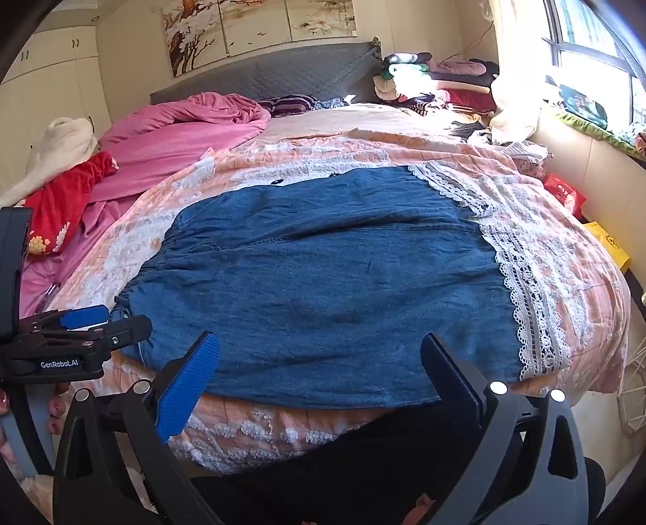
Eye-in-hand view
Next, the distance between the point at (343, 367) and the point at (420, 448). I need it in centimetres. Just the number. 8.8
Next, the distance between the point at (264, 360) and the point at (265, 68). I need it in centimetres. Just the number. 230.9
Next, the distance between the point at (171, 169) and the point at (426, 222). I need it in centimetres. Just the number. 77.9
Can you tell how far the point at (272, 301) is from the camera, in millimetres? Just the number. 233
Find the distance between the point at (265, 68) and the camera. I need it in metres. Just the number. 1.597
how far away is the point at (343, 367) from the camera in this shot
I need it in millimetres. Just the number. 183
